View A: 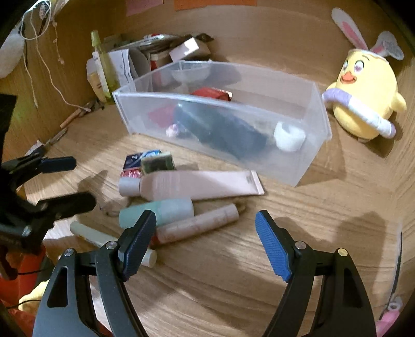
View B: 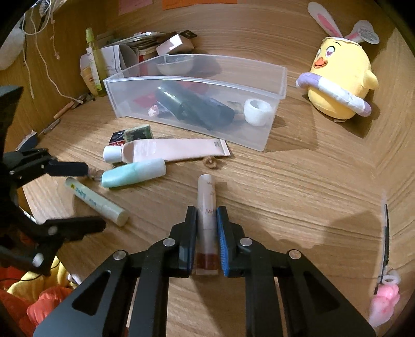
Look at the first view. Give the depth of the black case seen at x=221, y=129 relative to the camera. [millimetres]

149

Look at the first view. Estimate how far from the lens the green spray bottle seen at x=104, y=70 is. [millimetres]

272

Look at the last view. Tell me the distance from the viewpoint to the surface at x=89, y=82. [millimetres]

322

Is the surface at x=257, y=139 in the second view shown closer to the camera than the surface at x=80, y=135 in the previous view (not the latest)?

Yes.

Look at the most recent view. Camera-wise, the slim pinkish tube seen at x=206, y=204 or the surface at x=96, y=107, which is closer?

slim pinkish tube seen at x=206, y=204

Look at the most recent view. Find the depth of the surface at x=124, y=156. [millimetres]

163

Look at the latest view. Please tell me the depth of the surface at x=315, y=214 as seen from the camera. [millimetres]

123

